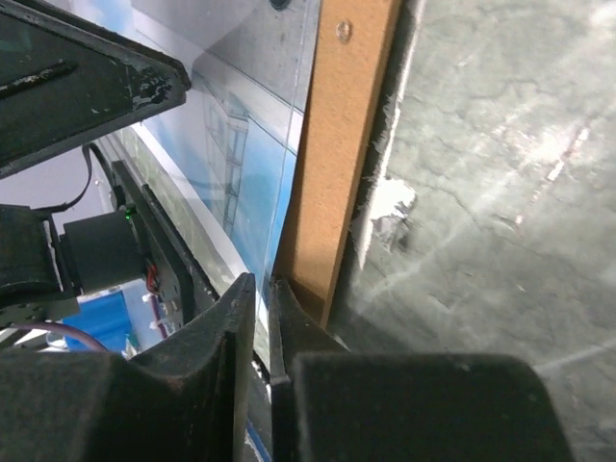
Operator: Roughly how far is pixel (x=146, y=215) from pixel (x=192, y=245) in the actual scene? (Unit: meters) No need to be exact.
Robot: Best guess: 0.09 m.
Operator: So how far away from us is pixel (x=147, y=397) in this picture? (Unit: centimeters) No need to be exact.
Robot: Around 4 cm.
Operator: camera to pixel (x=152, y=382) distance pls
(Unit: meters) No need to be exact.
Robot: I'd say 0.04 m.
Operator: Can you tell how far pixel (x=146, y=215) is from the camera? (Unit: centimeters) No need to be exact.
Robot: 33 cm from the camera.
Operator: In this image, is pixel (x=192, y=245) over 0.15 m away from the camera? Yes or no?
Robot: Yes.
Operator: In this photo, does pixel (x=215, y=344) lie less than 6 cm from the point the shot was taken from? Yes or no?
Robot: No.
